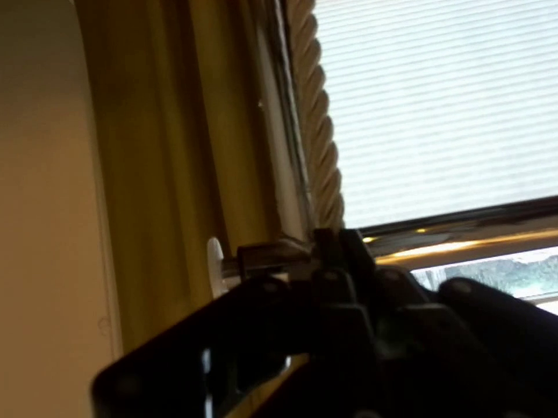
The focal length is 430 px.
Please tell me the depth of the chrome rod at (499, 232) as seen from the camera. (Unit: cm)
19.5 centimeters
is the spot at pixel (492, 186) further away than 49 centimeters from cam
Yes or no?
yes
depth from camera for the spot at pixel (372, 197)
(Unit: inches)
42.1 inches
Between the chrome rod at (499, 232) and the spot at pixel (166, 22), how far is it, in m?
0.977 meters
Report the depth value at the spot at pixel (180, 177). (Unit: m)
0.956 meters
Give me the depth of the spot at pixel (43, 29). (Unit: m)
1.168 meters
